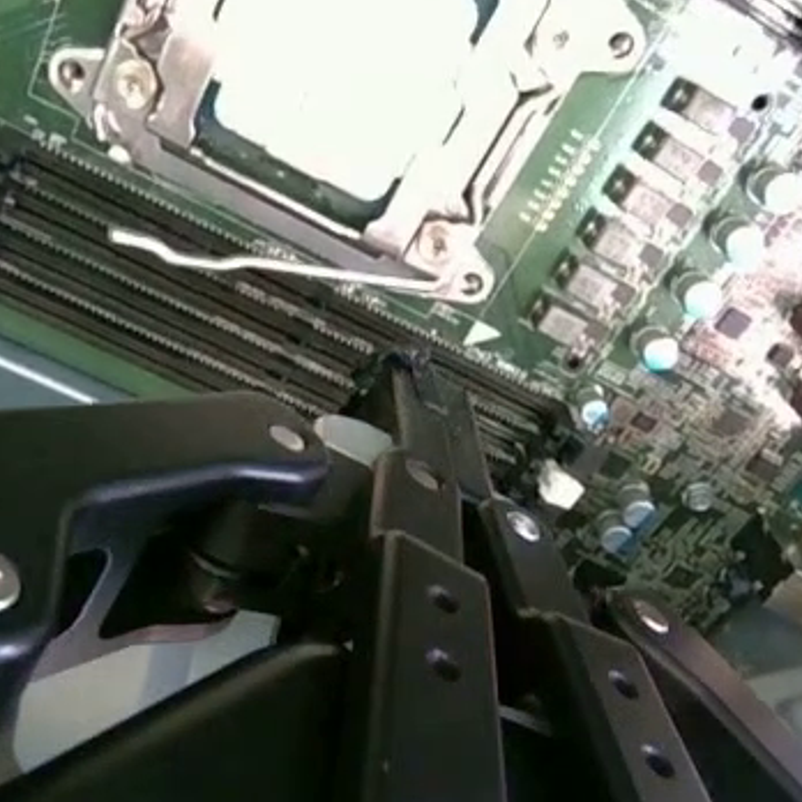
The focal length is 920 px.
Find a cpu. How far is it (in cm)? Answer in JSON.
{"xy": [339, 54], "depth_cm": 17.4}
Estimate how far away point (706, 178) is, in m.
0.19
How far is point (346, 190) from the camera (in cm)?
18.9
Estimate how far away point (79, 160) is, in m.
0.19
